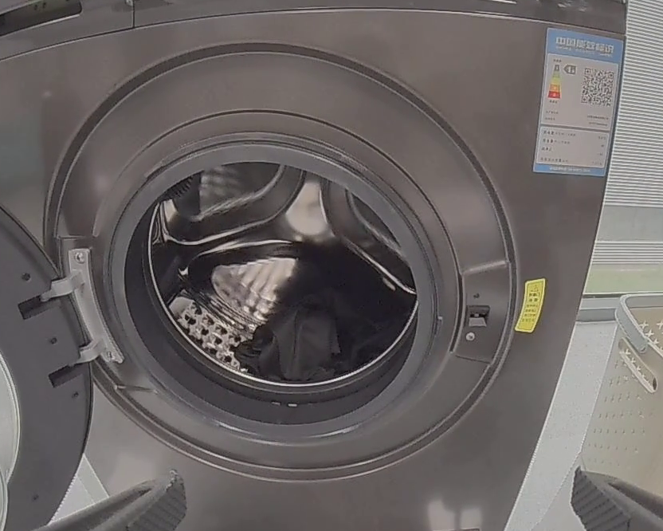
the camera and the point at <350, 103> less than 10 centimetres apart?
no
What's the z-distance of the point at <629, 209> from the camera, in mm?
1084 millimetres
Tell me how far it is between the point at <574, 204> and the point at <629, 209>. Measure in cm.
107.4 centimetres
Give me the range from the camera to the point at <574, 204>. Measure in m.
0.301 metres
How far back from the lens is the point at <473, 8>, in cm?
24.9 centimetres
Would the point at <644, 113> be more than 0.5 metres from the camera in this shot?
yes
